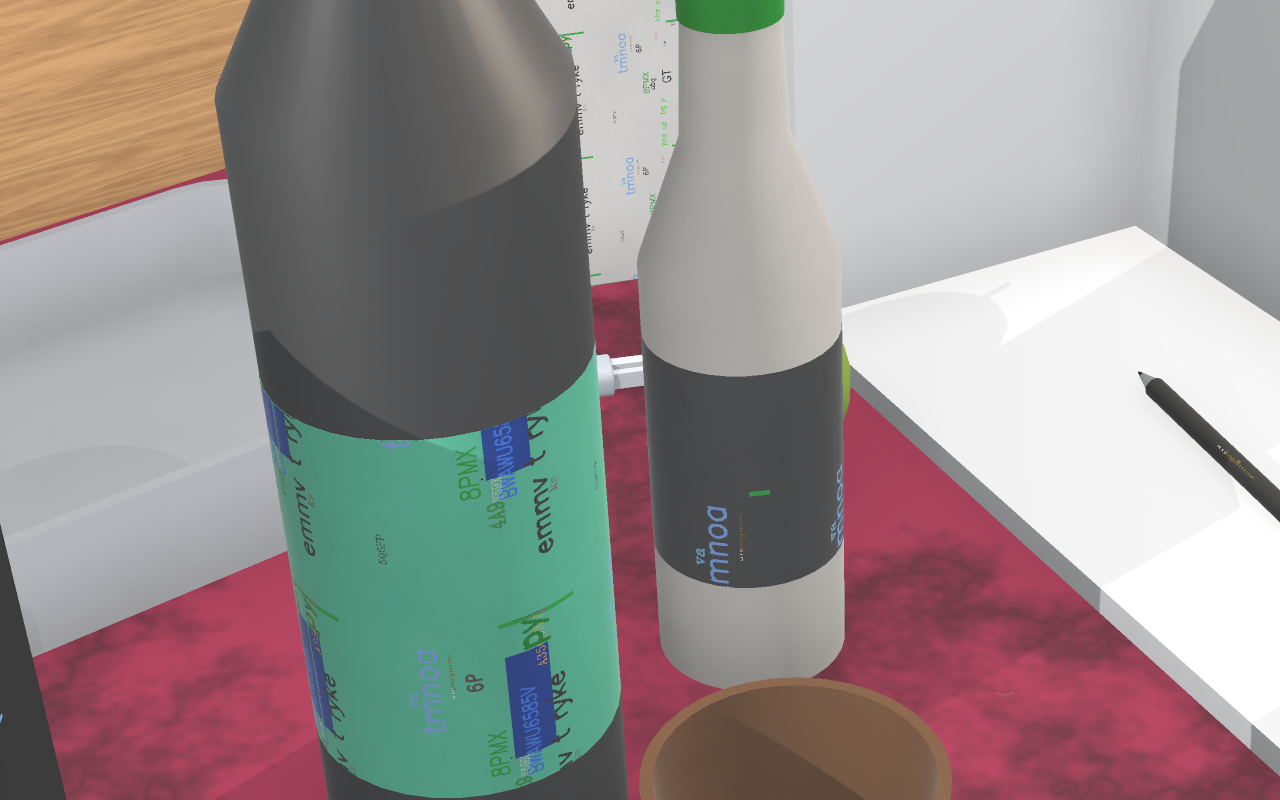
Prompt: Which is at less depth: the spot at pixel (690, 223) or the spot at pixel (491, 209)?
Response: the spot at pixel (491, 209)

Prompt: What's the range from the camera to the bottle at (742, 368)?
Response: around 659 millimetres

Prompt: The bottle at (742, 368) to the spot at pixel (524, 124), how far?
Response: around 146 millimetres

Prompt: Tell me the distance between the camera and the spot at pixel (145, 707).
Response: around 729 millimetres

